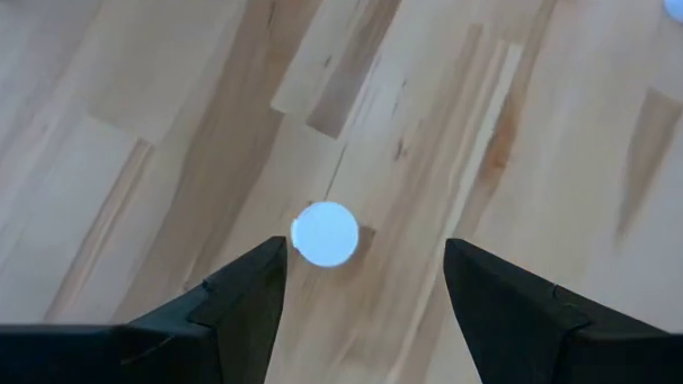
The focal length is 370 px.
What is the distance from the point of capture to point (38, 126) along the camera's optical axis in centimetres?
20.9

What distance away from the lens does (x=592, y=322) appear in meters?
0.061

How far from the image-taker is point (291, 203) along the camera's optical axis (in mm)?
227

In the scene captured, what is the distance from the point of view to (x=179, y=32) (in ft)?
0.734

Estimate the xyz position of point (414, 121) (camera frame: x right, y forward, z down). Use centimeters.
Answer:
(4.8, 24.1, -4.7)

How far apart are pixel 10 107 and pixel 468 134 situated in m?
0.279

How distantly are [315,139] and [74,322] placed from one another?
6.93 inches

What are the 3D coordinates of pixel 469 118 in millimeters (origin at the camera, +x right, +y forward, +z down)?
(86, 247, -49)

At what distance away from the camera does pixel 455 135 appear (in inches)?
9.64

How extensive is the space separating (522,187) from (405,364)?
14.1 centimetres

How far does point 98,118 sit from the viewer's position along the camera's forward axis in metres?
0.214

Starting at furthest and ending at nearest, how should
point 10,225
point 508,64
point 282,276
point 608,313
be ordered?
1. point 508,64
2. point 10,225
3. point 282,276
4. point 608,313

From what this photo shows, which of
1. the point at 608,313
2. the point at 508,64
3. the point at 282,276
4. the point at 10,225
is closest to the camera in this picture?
the point at 608,313

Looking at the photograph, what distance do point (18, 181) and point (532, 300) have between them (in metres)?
0.262

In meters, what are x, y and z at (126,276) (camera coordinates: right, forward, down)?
(-0.126, 0.211, 0.050)

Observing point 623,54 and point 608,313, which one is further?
point 623,54

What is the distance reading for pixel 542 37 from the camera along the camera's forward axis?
0.842 ft

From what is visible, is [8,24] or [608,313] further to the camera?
[8,24]

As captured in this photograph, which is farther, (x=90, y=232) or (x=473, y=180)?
(x=473, y=180)

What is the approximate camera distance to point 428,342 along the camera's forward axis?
0.235 meters

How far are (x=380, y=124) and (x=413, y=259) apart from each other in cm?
9.0

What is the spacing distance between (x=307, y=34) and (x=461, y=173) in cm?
13.6

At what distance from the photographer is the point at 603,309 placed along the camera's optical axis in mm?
67
